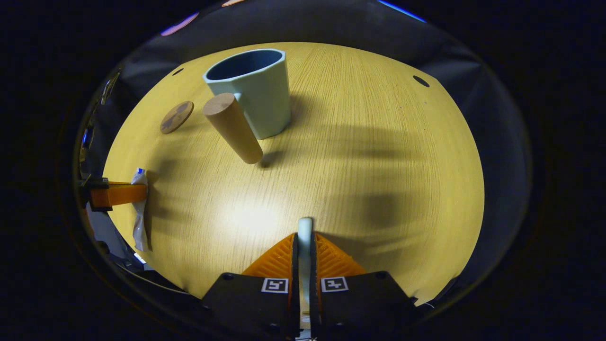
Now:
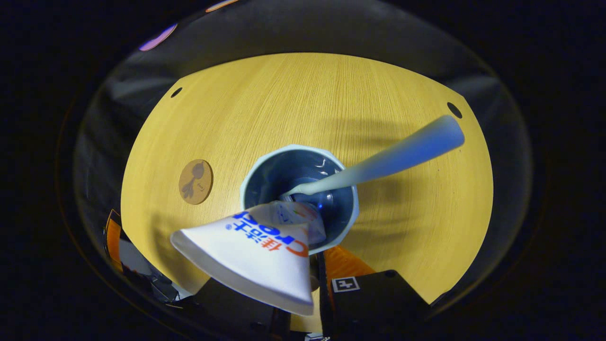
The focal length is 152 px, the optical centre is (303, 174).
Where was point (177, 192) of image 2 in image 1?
[159, 128]
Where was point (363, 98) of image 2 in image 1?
[321, 61]
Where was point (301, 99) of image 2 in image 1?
hidden
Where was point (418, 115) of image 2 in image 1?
[370, 71]
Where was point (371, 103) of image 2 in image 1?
[327, 63]
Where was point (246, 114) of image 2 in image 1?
hidden
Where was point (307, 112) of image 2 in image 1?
hidden
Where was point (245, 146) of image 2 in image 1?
hidden
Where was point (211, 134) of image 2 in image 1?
[200, 87]
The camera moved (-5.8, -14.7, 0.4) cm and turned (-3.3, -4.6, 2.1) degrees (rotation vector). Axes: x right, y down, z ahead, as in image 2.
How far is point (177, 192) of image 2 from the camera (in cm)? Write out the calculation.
Same point in image 1: (159, 128)
Lens distortion: too large to triangulate
Estimated depth ≈ 20.7 cm
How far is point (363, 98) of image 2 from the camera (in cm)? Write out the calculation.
Same point in image 1: (321, 61)
Lens distortion: too large to triangulate
Estimated depth ≈ 21.9 cm
